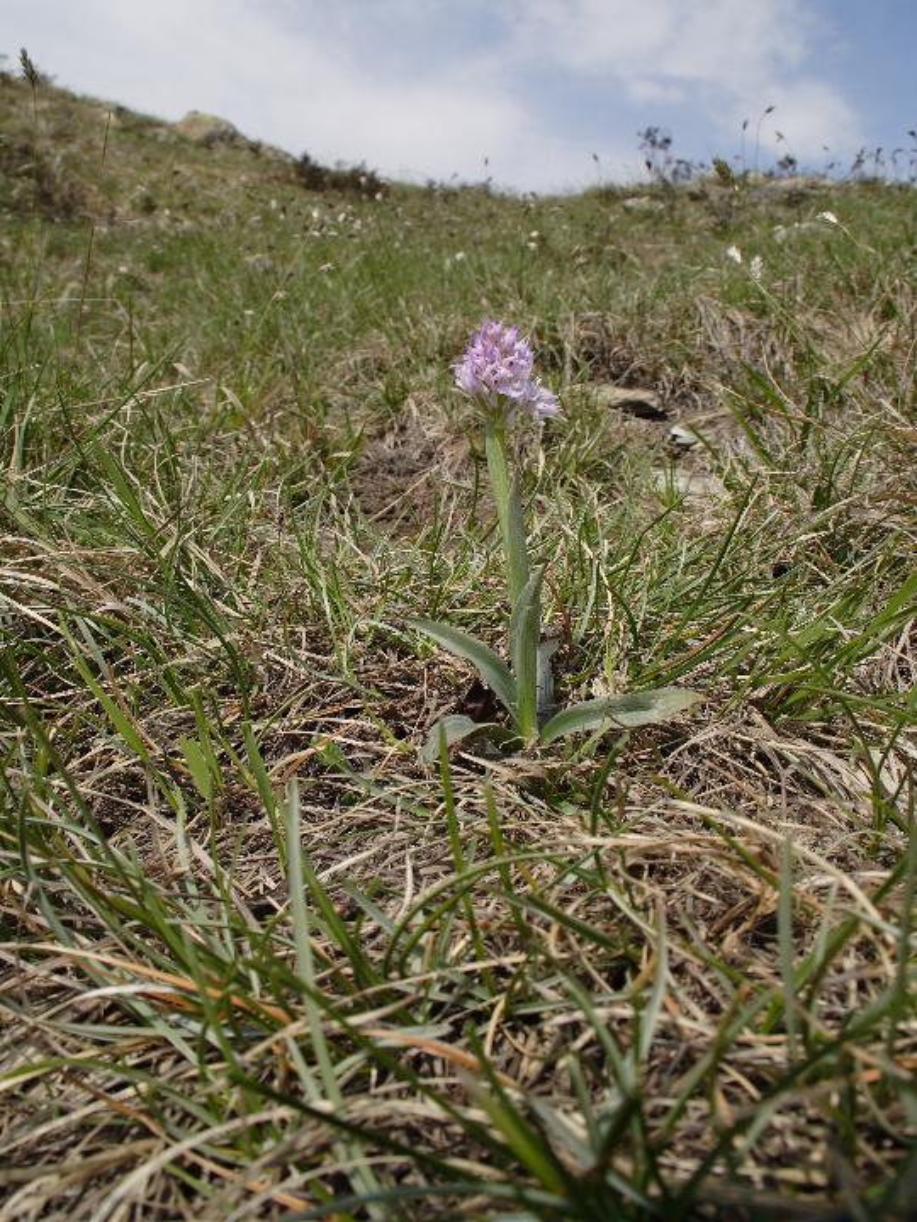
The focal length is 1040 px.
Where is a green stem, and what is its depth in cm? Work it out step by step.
Pixel: (506, 510)
Opposite edges: (493, 416), (515, 606)
Apparent size = √((515 − 493)² + (606 − 416)²) = 191 px
Real size ≈ 7.1 cm
Distance from the camera = focal length × real size / apparent size = 1040 × 7.1 / 191 = 38.7 cm
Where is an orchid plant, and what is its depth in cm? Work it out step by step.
Pixel: (527, 650)
Opposite edges: (489, 321), (547, 742)
Apparent size = √((547 − 489)² + (742 − 321)²) = 425 px
Real size ≈ 15.6 cm
Distance from the camera = focal length × real size / apparent size = 1040 × 15.6 / 425 = 38.2 cm
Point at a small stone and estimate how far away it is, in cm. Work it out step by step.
Pixel: (630, 401)
Opposite edges: (590, 389), (668, 411)
Apparent size = √((668 − 590)² + (411 − 389)²) = 81 px
Real size ≈ 5.7 cm
Distance from the camera = focal length × real size / apparent size = 1040 × 5.7 / 81 = 73.2 cm
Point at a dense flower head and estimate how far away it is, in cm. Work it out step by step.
Pixel: (503, 372)
Opposite edges: (471, 340), (556, 414)
Apparent size = √((556 − 471)² + (414 − 340)²) = 113 px
Real size ≈ 4.1 cm
Distance from the camera = focal length × real size / apparent size = 1040 × 4.1 / 113 = 37.7 cm
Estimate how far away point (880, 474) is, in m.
0.53
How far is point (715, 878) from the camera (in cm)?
32.6
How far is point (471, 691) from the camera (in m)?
0.43
